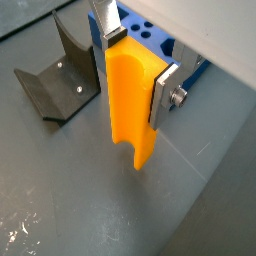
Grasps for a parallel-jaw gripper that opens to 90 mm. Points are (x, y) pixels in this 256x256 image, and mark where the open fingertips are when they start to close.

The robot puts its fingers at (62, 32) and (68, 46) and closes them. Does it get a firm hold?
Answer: No

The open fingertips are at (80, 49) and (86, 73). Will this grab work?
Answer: No

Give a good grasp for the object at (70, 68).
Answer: [[56, 46], [74, 31]]

